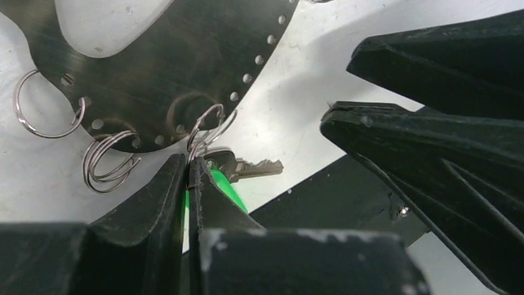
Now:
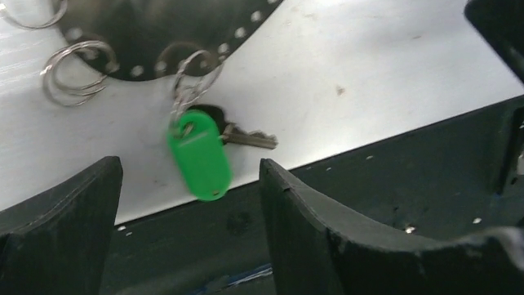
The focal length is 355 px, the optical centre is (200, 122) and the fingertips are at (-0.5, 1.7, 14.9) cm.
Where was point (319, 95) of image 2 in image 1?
[315, 113]
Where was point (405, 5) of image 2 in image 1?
[378, 16]
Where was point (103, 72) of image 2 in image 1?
[130, 151]
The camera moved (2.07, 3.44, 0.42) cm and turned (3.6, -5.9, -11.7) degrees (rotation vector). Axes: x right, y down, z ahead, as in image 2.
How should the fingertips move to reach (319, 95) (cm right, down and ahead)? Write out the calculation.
Same point in image 1: (315, 113)
Lens distortion: small
With the camera's turn undone = (315, 113) rotated by (-3.6, 5.9, 11.7) degrees = (354, 164)
Parallax in y = 164 - 95 = 69 px
Pixels from centre = 164 - 122 = 42 px
Depth = (focal length * move down - pixels from centre * move ahead) / parallax = (355 * 3.44 - 42 * 0.42) / 69 = (1221.2 - 17.64) / 69 = 1203.56 / 69 = 17.4 cm
Right of the camera = (x - centre x) * depth / focal length = (319 - 200) * 17.4 / 355 = 5.8 cm
Down from the camera = (y - centre y) * depth / focal length = (95 - 122) * 17.4 / 355 = -1.3 cm
Offset = (right, down, depth) - fingertips = (5.8, -1.3, 17.4) - (-0.5, 1.7, 14.9) = (6.3, -3.0, 2.5) cm
If I closed now, would that point be between the fingertips? no
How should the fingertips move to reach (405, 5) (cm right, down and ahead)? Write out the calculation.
Same point in image 1: (378, 16)
Lens distortion: small
With the camera's turn undone = (378, 16) rotated by (-3.6, 5.9, 11.7) degrees = (440, 78)
Parallax in y = 78 - 5 = 73 px
Pixels from centre = 78 - 122 = -44 px
Depth = (focal length * move down - pixels from centre * move ahead) / parallax = (355 * 3.44 - (-44) * 0.42) / 73 = (1221.2 - (-18.48)) / 73 = 1239.68 / 73 = 17.0 cm
Right of the camera = (x - centre x) * depth / focal length = (405 - 200) * 17.0 / 355 = 9.8 cm
Down from the camera = (y - centre y) * depth / focal length = (5 - 122) * 17.0 / 355 = -5.6 cm
Offset = (right, down, depth) - fingertips = (9.8, -5.6, 17.0) - (-0.5, 1.7, 14.9) = (10.3, -7.3, 2.1) cm
If I closed now, would that point be between the fingertips? no
